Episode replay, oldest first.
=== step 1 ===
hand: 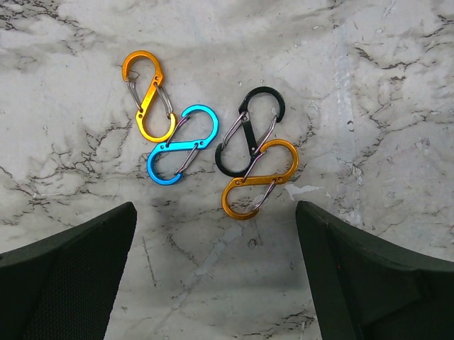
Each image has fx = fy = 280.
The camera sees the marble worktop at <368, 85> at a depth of 6 inches.
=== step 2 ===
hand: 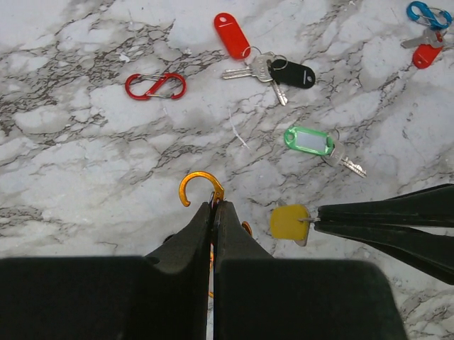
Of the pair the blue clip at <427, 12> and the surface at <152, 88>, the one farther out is the blue clip at <427, 12>.
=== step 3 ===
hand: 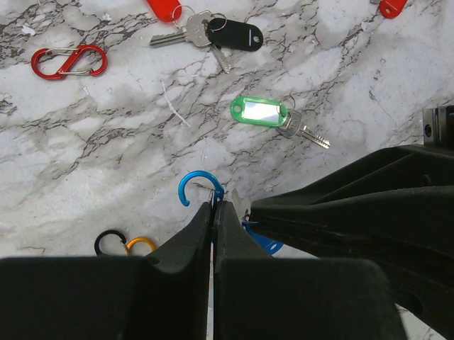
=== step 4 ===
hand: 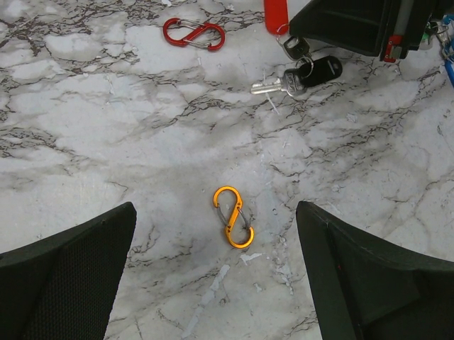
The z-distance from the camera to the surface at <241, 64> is 9 inches.
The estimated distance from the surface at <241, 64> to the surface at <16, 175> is 8 inches.
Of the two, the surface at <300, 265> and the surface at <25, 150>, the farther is the surface at <300, 265>.
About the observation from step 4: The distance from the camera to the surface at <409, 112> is 11 inches.
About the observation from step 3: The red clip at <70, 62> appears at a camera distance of 8 inches.
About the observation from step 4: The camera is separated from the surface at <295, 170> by 9 inches.
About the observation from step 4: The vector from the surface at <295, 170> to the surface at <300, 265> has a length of 3 inches.
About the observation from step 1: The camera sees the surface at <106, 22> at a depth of 6 inches.
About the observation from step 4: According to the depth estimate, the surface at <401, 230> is 10 inches from the camera.
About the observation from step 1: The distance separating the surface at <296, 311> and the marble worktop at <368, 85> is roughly 5 inches.
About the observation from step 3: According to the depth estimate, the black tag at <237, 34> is 9 inches from the camera.
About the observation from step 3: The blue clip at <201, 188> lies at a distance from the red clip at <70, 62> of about 5 inches.
